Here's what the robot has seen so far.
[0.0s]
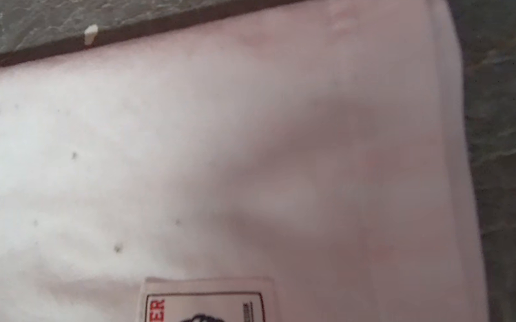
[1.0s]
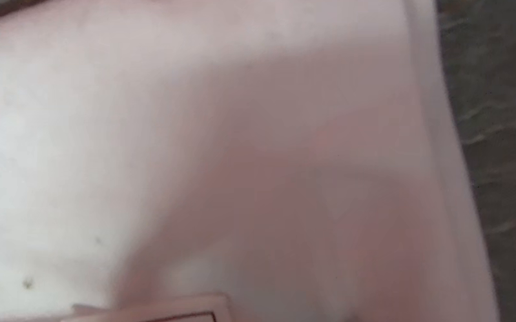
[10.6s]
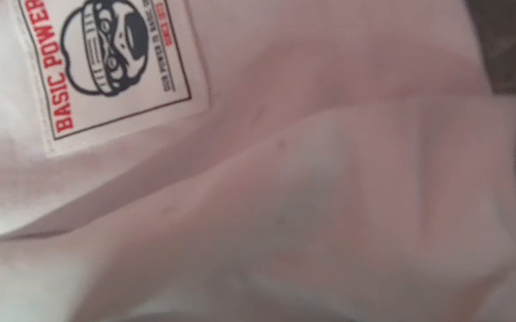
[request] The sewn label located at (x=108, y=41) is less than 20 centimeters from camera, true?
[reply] Yes.
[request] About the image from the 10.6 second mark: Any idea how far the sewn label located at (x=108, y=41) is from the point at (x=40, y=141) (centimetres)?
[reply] 2.6 centimeters.
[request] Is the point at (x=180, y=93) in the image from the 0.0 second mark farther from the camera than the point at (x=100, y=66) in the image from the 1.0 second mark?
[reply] Yes.
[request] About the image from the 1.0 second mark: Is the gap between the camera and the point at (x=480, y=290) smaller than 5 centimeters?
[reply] No.
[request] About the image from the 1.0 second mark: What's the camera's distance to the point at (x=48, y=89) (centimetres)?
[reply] 10.6 centimeters.
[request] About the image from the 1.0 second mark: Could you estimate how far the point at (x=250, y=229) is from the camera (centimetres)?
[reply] 10.5 centimeters.
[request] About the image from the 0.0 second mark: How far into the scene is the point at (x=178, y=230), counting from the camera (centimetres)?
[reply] 13.7 centimeters.
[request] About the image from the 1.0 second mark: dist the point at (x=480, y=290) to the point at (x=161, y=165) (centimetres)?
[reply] 7.4 centimeters.
